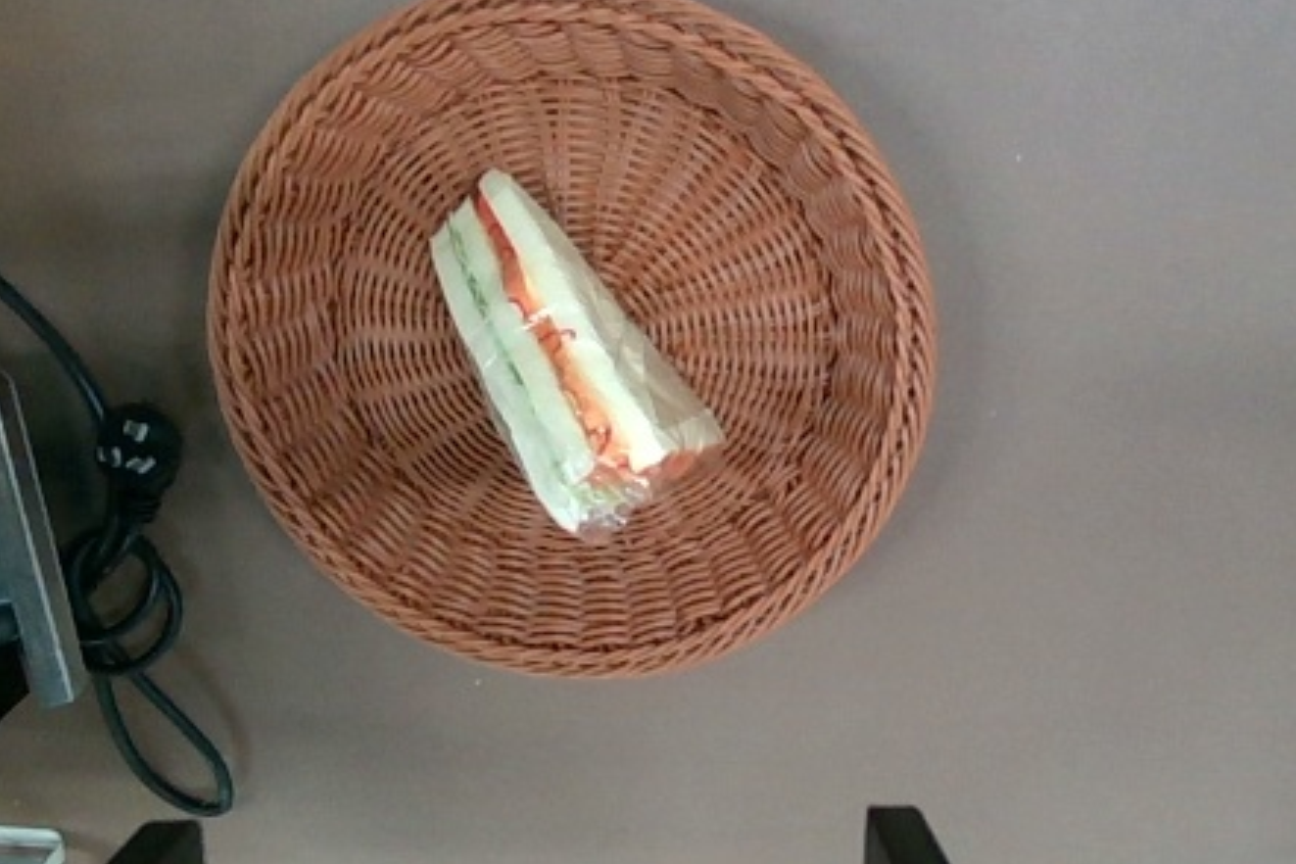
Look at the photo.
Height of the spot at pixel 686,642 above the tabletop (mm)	58
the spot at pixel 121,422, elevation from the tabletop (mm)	25
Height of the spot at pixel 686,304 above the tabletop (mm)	18
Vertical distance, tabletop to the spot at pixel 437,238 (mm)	33
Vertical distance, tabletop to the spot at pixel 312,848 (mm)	0
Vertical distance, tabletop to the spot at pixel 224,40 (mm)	0
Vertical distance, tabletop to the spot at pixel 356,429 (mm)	16
